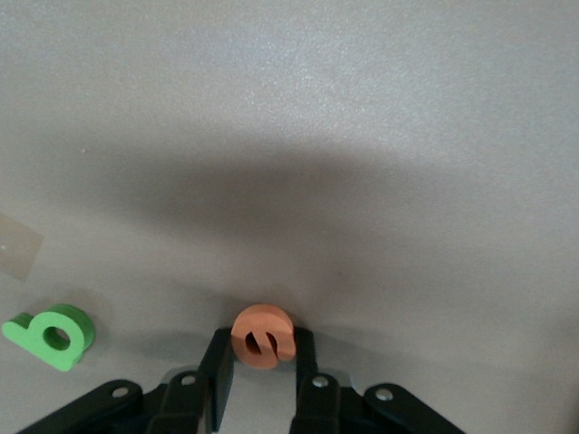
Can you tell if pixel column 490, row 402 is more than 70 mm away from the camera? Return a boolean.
True
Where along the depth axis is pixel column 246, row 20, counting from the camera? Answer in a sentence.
Pixel column 246, row 20 sits 13.2 cm from the camera.
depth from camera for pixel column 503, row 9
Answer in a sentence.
Pixel column 503, row 9 has a depth from the camera of 12.8 cm.
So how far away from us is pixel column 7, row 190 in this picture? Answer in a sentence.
Relative to the camera, pixel column 7, row 190 sits at a depth of 14.9 cm.
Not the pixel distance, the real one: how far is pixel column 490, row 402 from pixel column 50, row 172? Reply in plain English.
Straight-line distance, pixel column 490, row 402 to pixel column 50, row 172: 20.6 cm.
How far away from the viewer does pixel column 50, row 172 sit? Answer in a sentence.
Looking through the camera, pixel column 50, row 172 is about 14.6 cm away.
